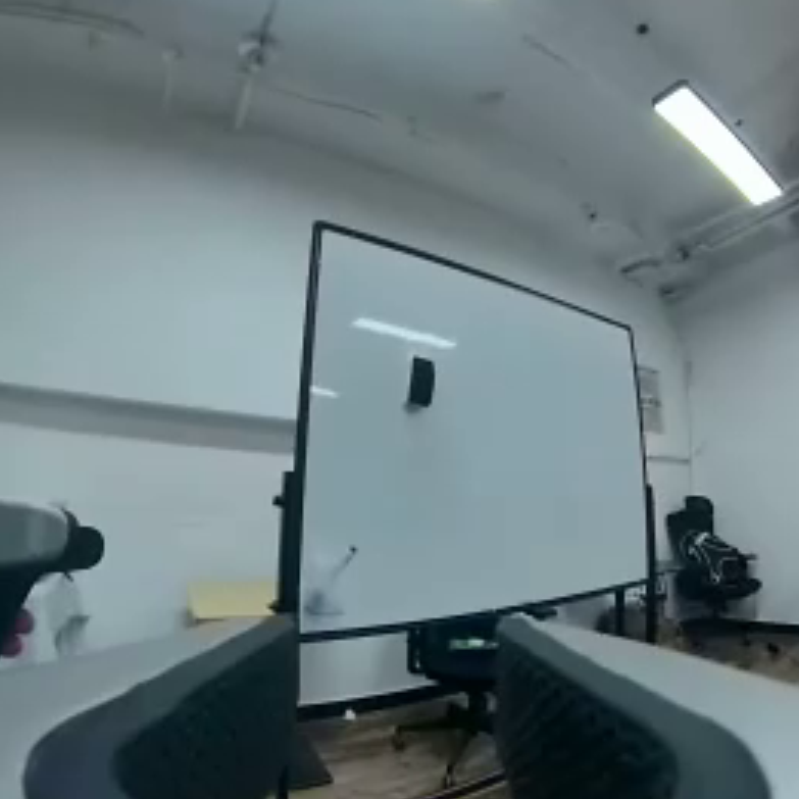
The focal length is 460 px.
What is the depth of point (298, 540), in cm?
88.3
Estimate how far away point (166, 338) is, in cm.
206.6
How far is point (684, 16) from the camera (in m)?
1.80
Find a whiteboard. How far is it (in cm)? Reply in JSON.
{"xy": [463, 423], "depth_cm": 114.0}
